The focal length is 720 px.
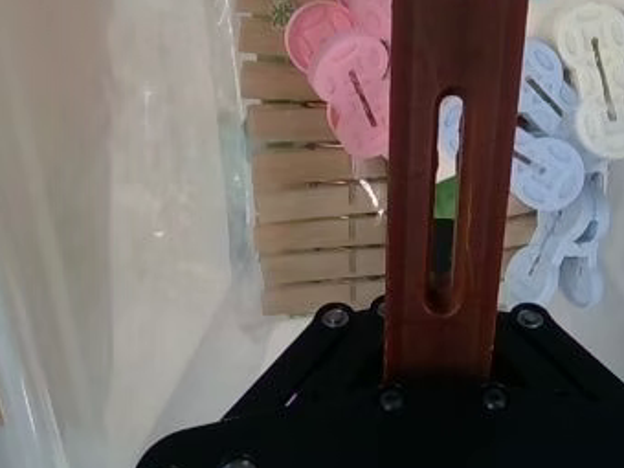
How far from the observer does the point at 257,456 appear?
118 mm

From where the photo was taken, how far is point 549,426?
118 millimetres

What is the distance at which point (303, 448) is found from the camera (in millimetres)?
118

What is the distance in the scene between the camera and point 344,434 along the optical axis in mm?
120

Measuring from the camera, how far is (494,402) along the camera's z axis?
0.124 metres

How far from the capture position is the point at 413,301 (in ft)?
0.414
